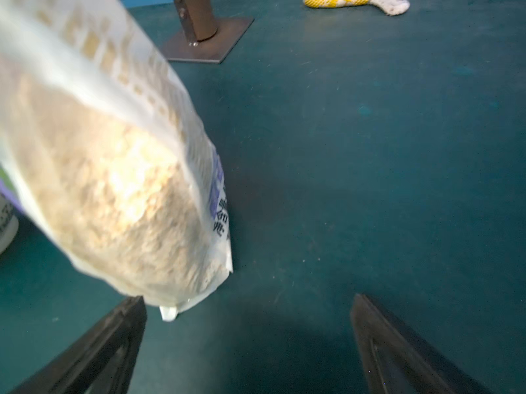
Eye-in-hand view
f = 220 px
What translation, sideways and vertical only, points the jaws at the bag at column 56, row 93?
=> 53 mm to the left and 82 mm up
